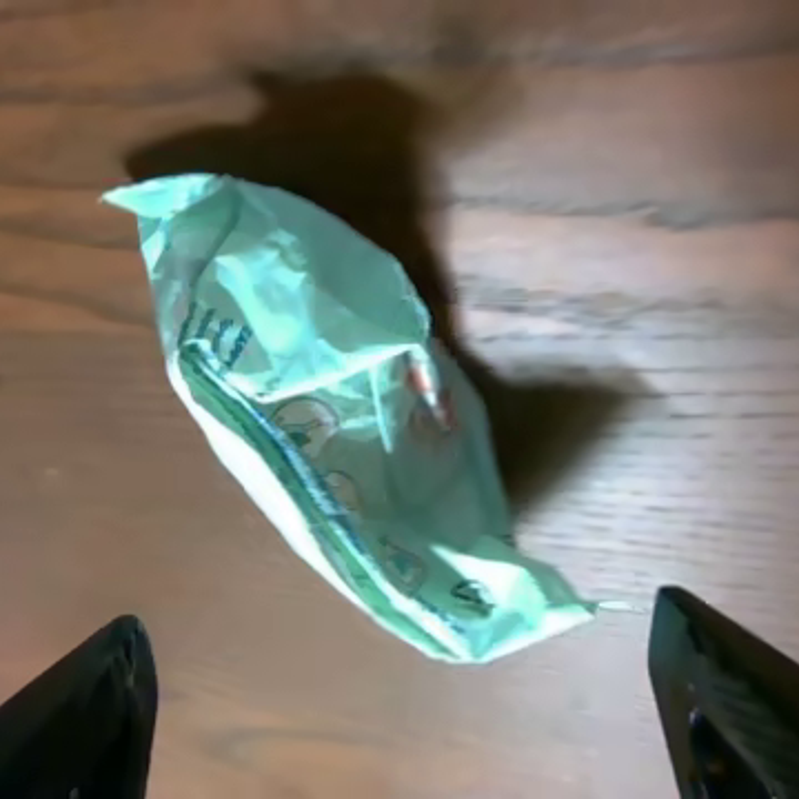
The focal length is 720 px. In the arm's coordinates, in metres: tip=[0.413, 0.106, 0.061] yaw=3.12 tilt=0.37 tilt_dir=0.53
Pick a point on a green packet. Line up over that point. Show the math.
Green packet: pixel (334, 402)
Spot straight below the gripper: (482, 394)
Offset right in the image ≈ -0.022 m
Offset up in the image ≈ 0.009 m
Image right, in the arm's axes = (cos(yaw), sin(yaw)) = (cos(3.12), sin(3.12)) = (-1.000, 0.022)
Image up, in the arm's axes = (-sin(yaw), cos(yaw)) = (-0.022, -1.000)
Move = offset right * image right + offset up * image up = -0.022 * (-1.000, 0.022) + 0.009 * (-0.022, -1.000) = (0.022, -0.009) m
New position = tip + move = (0.413, 0.106) + (0.022, -0.009) = (0.435, 0.097) m
Length of the move = sqrt(0.022^2 + (-0.009)^2) = 0.024 m
Lined up before the move (within 0.02 m)? 0.024 >= 0.02, so no
